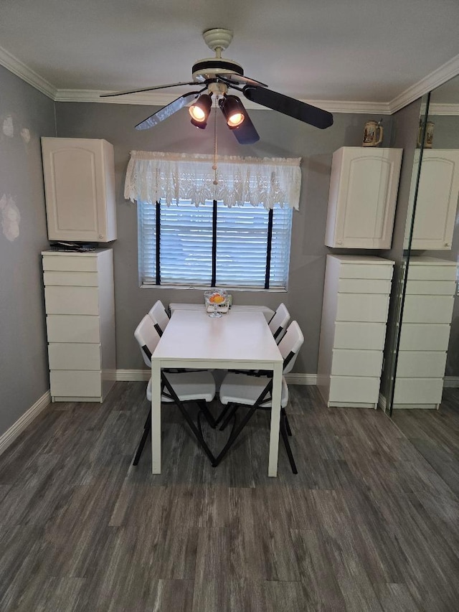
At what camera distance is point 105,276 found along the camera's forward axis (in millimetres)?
3357

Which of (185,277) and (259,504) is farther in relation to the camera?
(185,277)

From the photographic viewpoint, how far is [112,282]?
3.59 meters

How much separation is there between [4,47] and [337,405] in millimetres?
3437

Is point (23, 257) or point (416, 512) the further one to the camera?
point (23, 257)

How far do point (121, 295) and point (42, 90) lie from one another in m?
1.72

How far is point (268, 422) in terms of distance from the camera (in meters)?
3.10

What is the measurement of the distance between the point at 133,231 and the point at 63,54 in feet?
4.66

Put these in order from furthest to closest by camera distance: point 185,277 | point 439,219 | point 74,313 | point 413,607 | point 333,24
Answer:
point 185,277 > point 74,313 > point 439,219 > point 333,24 > point 413,607

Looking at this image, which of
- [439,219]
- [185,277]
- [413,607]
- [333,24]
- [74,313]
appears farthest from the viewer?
[185,277]

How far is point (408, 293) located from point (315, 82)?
170 centimetres

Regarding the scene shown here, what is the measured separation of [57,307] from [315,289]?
2236 millimetres

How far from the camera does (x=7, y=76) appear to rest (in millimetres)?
2561

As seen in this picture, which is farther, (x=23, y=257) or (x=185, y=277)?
(x=185, y=277)

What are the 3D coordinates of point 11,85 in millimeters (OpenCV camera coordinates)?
(-1438, -1450, 2611)

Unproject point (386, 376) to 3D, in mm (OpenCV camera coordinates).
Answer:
(1327, 595, 3357)

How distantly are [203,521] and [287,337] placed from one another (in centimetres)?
125

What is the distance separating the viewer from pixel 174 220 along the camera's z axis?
362 cm

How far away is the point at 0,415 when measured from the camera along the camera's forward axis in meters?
2.61

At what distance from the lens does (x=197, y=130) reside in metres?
3.37

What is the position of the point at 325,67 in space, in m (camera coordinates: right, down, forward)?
(0.62, -1.52, 2.53)

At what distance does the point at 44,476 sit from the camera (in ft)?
7.80

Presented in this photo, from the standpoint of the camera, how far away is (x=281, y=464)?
8.43 feet
